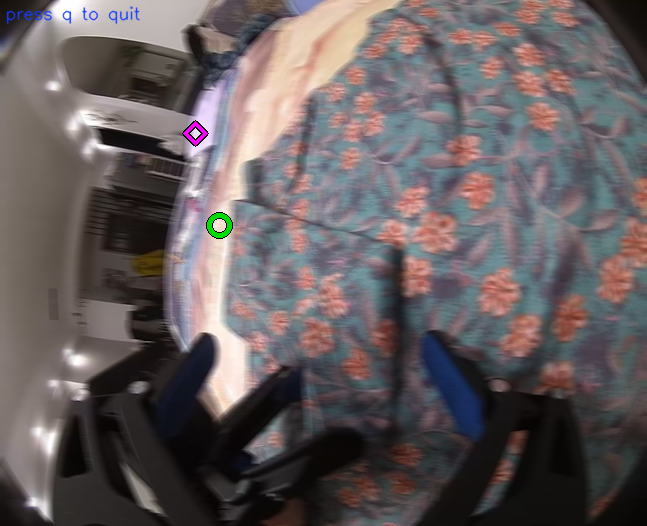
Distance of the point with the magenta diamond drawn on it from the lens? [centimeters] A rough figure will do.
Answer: approximately 77 centimeters
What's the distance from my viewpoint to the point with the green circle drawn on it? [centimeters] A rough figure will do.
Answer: approximately 46 centimeters
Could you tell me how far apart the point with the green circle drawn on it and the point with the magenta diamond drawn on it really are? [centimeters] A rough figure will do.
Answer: approximately 58 centimeters
